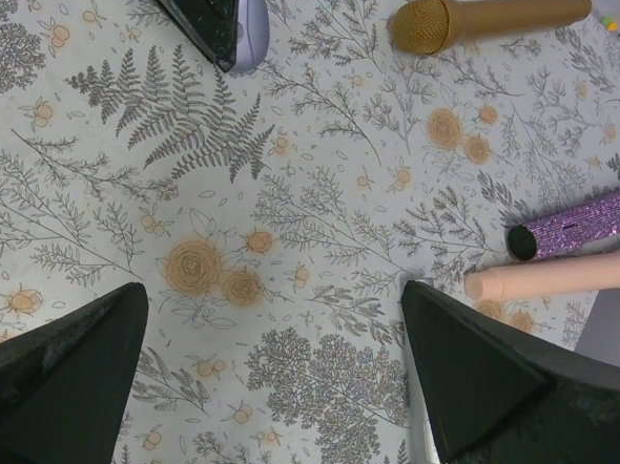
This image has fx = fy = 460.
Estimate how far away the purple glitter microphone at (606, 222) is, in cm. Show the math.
Actual span ~ 4.0 cm
Opposite edges: (598, 198), (611, 236)
Span in pixels = sqrt((611 - 598)**2 + (236 - 198)**2) = 40 px
Distance from the camera = focal length * actual span / span in pixels = 460 * 4.0 / 40 = 46.0 cm
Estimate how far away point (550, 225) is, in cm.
41.7
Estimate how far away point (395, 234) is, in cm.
40.3
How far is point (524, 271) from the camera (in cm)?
41.2
